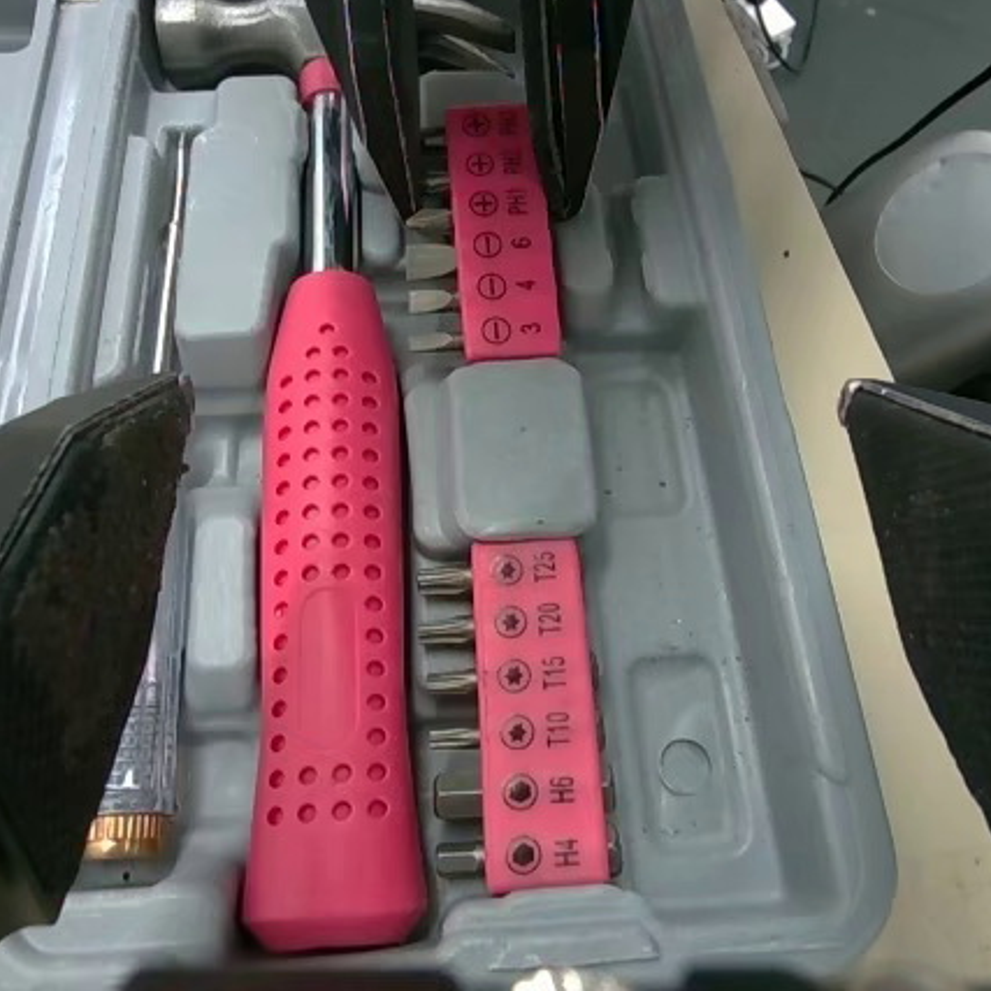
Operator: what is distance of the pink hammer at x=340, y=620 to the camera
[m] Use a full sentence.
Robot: The distance between the lens and the pink hammer at x=340, y=620 is 0.132 metres.
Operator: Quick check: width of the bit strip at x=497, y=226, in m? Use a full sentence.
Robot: Measured across, the bit strip at x=497, y=226 comes to 0.017 metres.
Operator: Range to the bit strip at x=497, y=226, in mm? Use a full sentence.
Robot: From the lens, the bit strip at x=497, y=226 is about 160 millimetres away.
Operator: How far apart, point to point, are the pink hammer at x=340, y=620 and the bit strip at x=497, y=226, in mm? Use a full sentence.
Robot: distance from the pink hammer at x=340, y=620 to the bit strip at x=497, y=226 is roughly 73 millimetres
